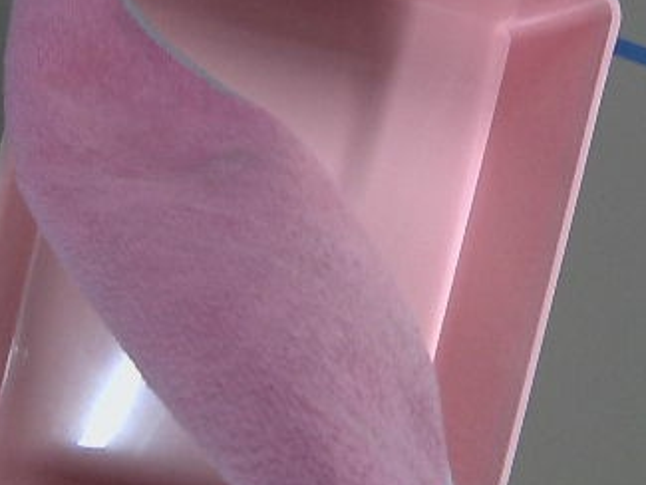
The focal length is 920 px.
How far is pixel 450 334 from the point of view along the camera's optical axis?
0.502 meters

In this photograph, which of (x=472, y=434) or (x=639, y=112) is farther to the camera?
(x=639, y=112)

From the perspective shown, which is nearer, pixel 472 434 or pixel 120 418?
pixel 472 434

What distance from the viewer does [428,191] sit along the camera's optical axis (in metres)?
0.499

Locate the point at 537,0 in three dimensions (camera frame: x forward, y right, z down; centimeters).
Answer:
(43.2, 10.3, -11.5)

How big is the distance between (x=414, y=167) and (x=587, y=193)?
102 mm

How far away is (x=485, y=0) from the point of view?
45.5cm

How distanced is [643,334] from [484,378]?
0.132 m

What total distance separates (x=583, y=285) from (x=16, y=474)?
0.322 meters

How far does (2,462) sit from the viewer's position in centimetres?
48.2

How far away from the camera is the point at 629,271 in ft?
1.734

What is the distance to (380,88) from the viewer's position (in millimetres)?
488

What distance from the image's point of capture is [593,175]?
0.517 metres

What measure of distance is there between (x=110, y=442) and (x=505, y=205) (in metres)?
0.239

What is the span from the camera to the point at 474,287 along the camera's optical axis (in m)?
0.483

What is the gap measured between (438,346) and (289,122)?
0.487 ft

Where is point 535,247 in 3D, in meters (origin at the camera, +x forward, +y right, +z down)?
(0.428, 0.098, 0.002)

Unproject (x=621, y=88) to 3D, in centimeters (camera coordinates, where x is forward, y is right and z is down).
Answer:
(51.2, 16.7, -8.6)

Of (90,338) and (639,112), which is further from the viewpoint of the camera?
(639,112)

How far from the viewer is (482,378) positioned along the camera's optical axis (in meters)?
0.458

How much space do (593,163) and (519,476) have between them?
0.181 metres
